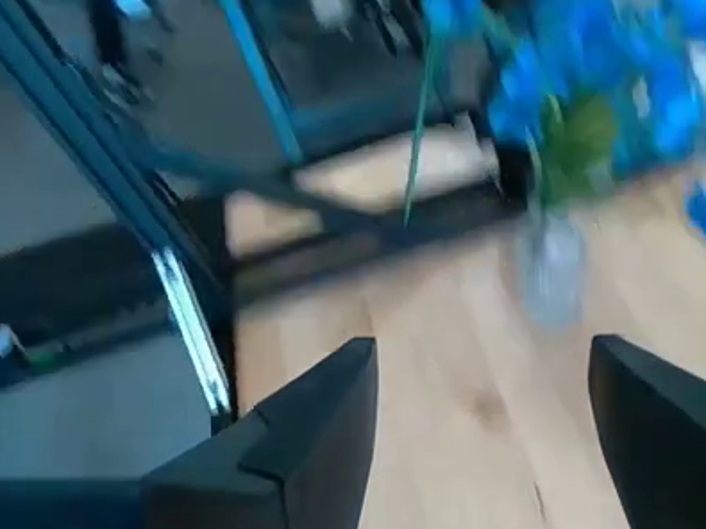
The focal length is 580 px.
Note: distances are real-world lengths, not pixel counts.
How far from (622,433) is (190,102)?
270.6cm

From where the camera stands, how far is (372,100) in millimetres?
2001

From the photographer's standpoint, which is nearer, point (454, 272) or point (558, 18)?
point (558, 18)

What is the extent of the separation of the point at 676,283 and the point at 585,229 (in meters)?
0.110

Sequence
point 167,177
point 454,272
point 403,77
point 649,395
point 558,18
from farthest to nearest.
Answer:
point 403,77
point 454,272
point 167,177
point 558,18
point 649,395

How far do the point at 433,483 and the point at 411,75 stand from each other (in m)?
1.785

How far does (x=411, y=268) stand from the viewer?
2.044ft

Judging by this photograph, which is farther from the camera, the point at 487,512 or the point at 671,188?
the point at 671,188

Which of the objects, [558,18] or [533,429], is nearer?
[558,18]

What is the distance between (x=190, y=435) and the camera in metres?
0.570

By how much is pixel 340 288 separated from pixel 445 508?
0.849 ft

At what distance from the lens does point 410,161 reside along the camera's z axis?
0.727 metres

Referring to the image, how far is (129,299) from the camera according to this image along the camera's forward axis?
2.298ft

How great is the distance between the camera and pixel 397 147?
753mm

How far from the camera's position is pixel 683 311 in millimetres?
498

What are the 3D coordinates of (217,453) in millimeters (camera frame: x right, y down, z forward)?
(-15, 21, 66)

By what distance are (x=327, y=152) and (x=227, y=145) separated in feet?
5.272

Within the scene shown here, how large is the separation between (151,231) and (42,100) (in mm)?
149

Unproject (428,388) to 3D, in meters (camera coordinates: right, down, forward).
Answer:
(0.070, 0.114, 0.526)

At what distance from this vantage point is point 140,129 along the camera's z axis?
0.490 metres

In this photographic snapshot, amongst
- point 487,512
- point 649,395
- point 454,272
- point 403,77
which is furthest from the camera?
point 403,77

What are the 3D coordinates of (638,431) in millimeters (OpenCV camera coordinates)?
(42, 25, 80)

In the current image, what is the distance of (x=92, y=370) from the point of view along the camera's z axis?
0.659 metres
